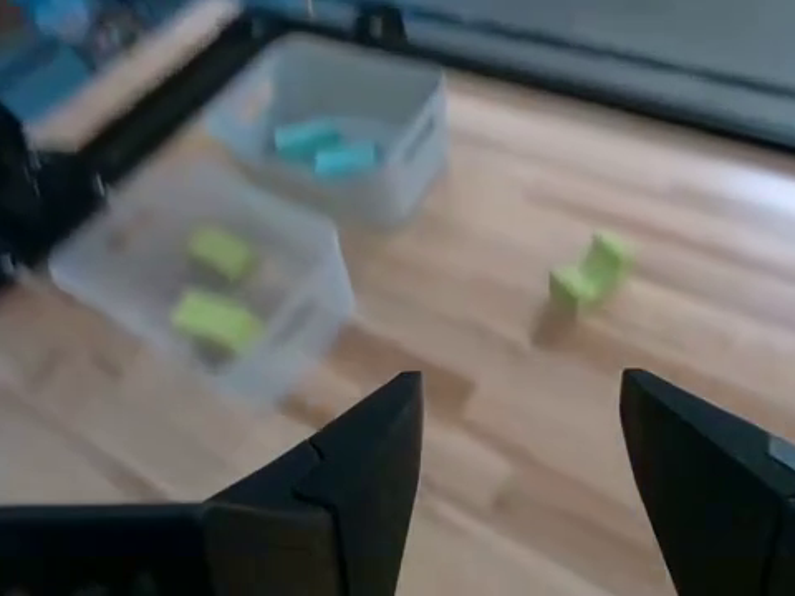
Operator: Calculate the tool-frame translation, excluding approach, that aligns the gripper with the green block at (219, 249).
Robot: 244 millimetres left, then 72 millimetres down
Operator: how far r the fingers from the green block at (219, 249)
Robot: approx. 449 millimetres
